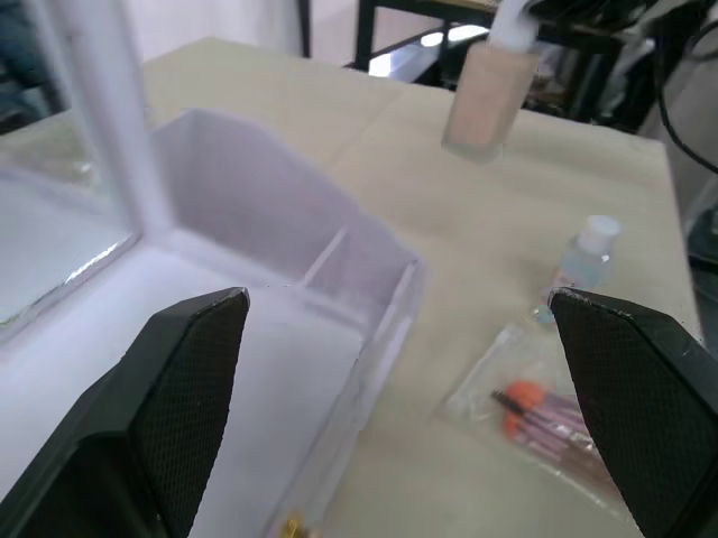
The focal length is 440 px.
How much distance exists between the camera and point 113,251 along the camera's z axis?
0.207 meters

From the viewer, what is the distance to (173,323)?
0.073 metres

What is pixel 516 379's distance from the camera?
0.324 meters

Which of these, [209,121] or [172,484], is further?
[209,121]

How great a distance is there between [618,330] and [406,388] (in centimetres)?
25.2

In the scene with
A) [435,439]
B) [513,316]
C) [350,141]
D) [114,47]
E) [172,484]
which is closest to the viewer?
[172,484]

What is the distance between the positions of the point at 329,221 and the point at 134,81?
6.21 inches

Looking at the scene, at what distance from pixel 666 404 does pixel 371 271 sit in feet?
0.858

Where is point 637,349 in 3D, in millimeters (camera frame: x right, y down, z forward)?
(45, 14, 70)

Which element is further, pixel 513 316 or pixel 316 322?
pixel 513 316

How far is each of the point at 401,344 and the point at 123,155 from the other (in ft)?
0.739

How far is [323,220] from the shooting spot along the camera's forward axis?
30.7 centimetres

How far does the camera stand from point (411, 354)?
336mm

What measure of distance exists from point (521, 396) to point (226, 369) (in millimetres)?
272

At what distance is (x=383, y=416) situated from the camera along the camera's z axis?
0.298 m

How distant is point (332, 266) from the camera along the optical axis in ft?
1.020

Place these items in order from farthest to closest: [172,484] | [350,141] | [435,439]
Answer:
[350,141] → [435,439] → [172,484]

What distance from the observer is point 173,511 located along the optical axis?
0.211 ft

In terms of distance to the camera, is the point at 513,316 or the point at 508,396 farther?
the point at 513,316

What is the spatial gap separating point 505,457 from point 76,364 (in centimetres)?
24.8

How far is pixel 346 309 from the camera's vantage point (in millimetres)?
200

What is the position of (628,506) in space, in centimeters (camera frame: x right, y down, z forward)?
(4.5, 4.0, 7.2)

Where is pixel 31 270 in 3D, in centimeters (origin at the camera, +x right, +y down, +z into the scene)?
(-14.4, 0.3, 19.4)
